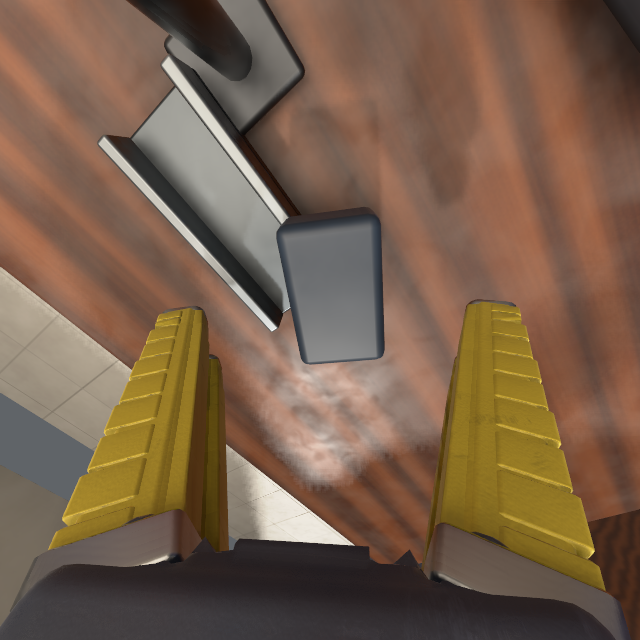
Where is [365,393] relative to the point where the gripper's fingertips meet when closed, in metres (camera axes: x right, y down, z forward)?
(0.037, 0.059, 0.119)

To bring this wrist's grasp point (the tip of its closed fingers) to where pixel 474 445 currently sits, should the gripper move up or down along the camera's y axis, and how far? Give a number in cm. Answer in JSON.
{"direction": "down", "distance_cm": 1.9}

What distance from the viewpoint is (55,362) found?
4.455ft

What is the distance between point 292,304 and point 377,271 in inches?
1.90

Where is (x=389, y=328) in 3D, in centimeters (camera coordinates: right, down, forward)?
(5.6, 0.7, 23.0)

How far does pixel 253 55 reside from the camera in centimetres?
14.7

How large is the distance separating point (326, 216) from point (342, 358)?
0.080 metres

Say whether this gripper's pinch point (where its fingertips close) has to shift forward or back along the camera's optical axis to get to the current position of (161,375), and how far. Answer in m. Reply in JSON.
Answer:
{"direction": "back", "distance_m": 0.053}

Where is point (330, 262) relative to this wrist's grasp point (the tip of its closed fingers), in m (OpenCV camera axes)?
(-0.001, -0.039, -0.005)

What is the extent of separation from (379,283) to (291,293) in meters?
0.046

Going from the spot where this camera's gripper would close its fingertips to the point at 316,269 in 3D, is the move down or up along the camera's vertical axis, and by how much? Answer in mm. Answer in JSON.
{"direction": "up", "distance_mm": 35}

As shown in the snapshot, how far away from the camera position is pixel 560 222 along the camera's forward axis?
186 mm

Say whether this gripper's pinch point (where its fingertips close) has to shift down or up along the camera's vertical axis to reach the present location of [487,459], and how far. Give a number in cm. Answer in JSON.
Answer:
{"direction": "down", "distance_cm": 2.1}

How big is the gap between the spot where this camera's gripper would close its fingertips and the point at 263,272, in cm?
8.2

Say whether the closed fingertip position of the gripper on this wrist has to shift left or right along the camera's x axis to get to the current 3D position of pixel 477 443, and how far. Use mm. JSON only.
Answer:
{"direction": "right", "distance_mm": 31}

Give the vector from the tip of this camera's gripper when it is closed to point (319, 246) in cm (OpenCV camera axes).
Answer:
(-0.6, -4.6, -0.9)

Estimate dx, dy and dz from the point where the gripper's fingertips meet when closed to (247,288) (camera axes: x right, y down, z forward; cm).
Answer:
(-5.3, -3.1, 3.9)

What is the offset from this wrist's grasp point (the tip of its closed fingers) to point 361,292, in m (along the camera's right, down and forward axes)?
(0.016, -0.024, 0.002)

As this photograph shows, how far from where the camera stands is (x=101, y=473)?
0.212ft

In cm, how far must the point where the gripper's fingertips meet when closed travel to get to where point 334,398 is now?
14.0
